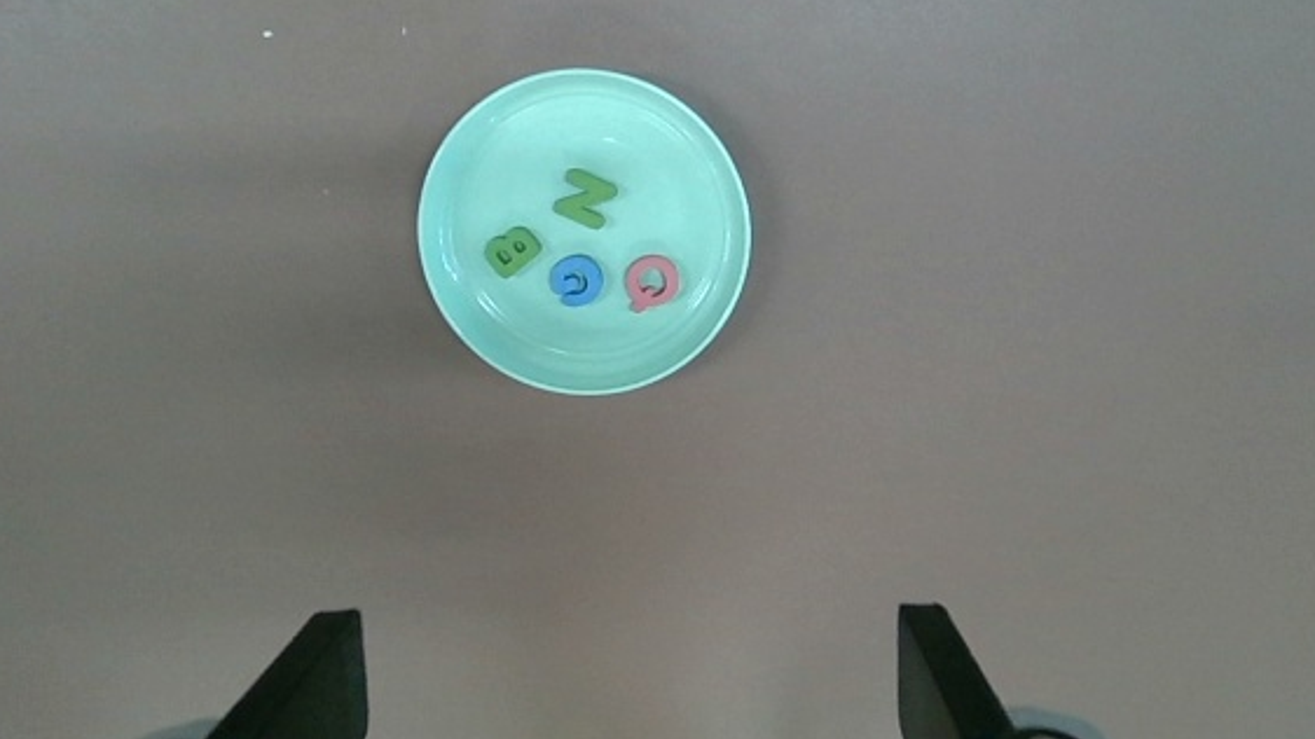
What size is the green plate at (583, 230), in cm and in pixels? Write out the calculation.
Actual size ≈ 19.7 cm
Edge pixels: (420, 232), (749, 232)
Apparent size = 749 - 420 = 329 px
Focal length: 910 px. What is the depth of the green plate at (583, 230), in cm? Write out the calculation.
Depth = focal length * actual size / apparent size = 910 * 19.7 / 329 = 54.5 cm
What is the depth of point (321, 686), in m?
0.131
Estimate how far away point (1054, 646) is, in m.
0.640
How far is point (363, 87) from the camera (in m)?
0.542
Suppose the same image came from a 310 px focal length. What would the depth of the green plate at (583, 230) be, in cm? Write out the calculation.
Depth = focal length * actual size / apparent size = 310 * 19.7 / 329 = 18.6 cm
